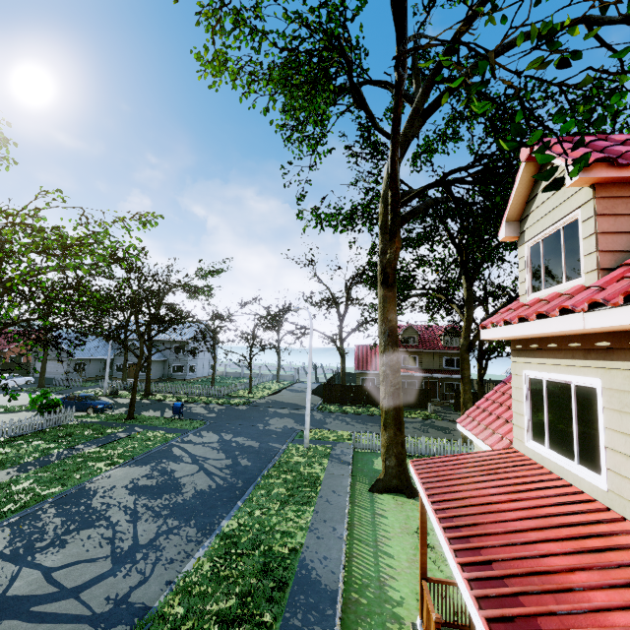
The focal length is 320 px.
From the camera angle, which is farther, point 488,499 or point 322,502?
point 322,502

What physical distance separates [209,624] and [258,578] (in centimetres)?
165

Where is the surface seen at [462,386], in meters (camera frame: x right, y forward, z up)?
(9.70, 20.77, -4.70)

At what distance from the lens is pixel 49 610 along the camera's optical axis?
22.7 feet

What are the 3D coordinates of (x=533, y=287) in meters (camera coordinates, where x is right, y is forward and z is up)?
(4.07, 5.89, 0.51)

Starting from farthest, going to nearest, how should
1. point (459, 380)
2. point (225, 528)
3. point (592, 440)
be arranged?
1. point (459, 380)
2. point (225, 528)
3. point (592, 440)

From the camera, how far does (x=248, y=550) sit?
8.98m

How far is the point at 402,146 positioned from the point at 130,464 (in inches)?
816

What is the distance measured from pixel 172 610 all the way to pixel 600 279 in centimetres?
1018

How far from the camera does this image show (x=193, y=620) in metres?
6.70

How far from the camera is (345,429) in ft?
78.3

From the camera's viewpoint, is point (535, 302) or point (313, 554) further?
point (313, 554)

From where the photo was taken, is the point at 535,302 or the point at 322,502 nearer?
the point at 535,302

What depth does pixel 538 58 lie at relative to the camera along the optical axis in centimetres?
458

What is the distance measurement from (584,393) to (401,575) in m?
6.96

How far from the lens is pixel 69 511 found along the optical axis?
11.0m

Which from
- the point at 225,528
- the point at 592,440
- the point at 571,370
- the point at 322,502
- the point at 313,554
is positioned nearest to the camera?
the point at 592,440

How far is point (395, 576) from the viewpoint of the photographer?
817 centimetres

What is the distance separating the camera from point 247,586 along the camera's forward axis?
25.1ft

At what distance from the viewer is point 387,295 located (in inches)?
586

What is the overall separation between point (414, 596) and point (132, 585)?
6878 mm

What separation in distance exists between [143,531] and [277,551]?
445 centimetres

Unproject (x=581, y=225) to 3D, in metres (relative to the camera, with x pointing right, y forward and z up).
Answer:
(3.85, 4.55, 1.29)
